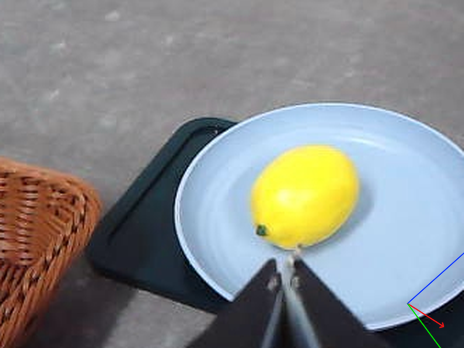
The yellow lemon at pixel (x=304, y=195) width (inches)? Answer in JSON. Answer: {"answer_in": 2.6}
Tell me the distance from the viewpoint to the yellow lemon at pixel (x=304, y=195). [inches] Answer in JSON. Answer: {"answer_in": 14.2}
